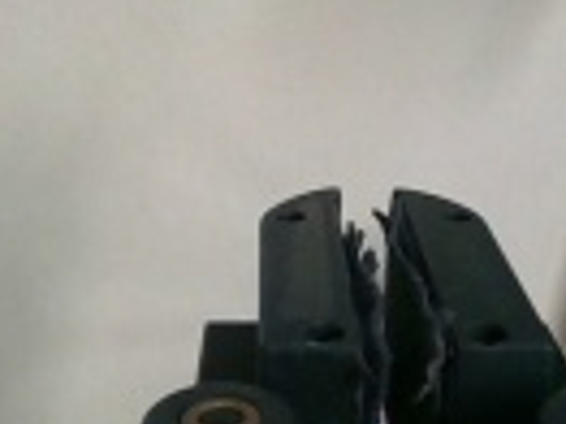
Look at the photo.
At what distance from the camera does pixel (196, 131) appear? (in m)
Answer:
~0.232m
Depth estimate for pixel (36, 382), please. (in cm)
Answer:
~20.5cm
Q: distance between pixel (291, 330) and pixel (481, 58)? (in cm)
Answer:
~19.6cm
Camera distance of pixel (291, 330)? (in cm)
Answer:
~8.3cm
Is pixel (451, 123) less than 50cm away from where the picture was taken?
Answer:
yes
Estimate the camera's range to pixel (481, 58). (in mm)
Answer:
~263mm
